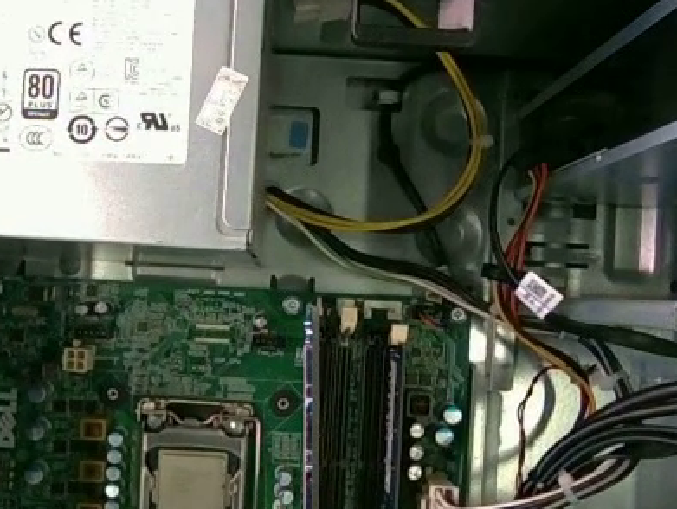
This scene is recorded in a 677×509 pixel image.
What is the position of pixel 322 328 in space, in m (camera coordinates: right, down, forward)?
(-0.007, 0.031, 0.292)

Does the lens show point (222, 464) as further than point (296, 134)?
No

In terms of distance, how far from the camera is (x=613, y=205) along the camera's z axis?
0.32 m

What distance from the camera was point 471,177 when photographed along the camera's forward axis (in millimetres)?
273

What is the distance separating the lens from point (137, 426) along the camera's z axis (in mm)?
289

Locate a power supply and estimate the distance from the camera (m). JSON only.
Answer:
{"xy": [0, 66], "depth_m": 0.156}

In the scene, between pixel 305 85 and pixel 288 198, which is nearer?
pixel 288 198

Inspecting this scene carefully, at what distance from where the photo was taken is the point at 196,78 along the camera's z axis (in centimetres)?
16.0

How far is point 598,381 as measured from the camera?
0.32 m

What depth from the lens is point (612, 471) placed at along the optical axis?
0.24 metres

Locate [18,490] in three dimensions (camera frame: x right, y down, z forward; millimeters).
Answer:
(-140, 104, 284)

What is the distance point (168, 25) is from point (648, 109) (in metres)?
0.14

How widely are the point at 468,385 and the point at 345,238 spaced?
84 mm

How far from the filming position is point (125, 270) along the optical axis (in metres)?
0.30

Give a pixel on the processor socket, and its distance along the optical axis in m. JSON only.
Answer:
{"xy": [191, 492], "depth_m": 0.286}

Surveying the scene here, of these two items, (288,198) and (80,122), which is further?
(288,198)

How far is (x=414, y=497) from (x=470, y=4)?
202 mm

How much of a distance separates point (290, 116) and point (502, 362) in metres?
0.15

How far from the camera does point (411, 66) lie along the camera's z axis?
0.32 metres
